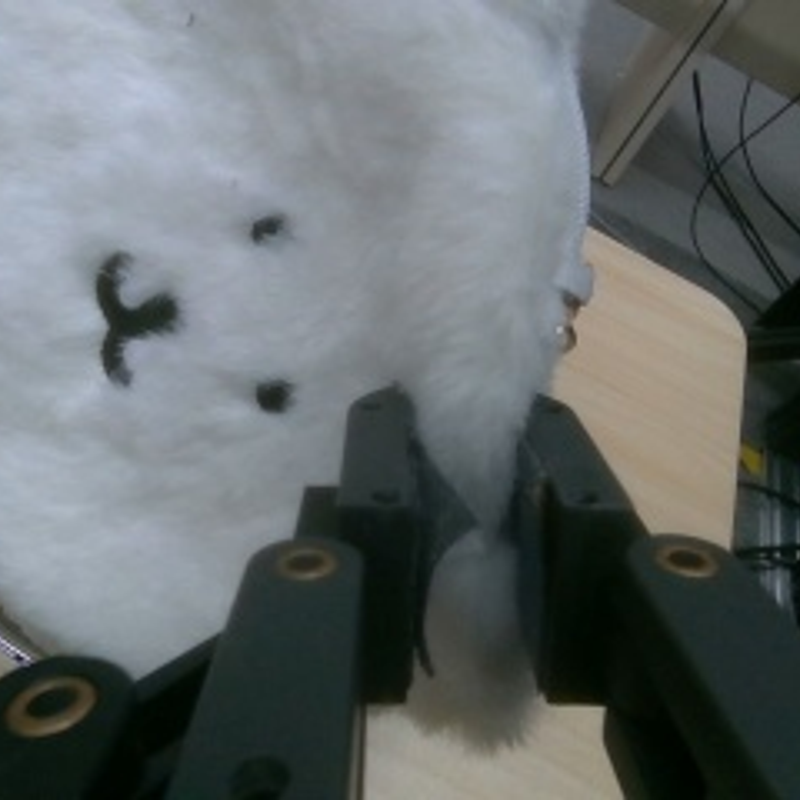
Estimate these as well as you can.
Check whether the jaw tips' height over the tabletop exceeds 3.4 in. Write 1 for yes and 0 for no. 1
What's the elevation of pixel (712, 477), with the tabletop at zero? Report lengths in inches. Around 0.0 in
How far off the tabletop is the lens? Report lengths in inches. Around 8.6 in
